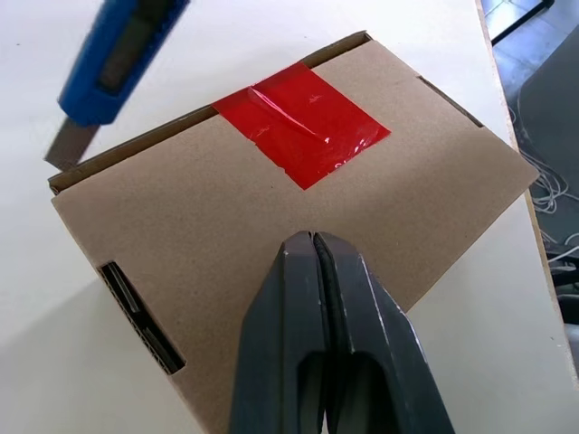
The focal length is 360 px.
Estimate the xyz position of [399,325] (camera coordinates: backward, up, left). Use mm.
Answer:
(-63, -19, -20)

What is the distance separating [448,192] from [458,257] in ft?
0.077

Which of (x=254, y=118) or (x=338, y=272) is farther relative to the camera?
(x=254, y=118)

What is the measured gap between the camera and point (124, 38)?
0.248ft

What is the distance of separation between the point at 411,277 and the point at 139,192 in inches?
3.32

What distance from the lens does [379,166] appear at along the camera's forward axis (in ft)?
0.402

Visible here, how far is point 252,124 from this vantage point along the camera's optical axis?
4.86 inches

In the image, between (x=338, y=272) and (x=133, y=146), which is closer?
(x=338, y=272)

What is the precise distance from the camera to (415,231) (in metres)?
0.111

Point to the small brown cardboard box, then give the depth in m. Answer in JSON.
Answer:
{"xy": [225, 244], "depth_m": 0.101}

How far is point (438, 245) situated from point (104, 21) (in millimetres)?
105

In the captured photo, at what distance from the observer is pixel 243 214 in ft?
0.349

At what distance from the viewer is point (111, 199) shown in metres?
0.103

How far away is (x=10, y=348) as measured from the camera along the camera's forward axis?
0.128m

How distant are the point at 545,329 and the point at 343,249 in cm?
12.8

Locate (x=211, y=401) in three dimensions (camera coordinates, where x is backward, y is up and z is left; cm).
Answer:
(-8.0, -4.2, 1.7)

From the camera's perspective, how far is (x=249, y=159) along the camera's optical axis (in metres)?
0.116
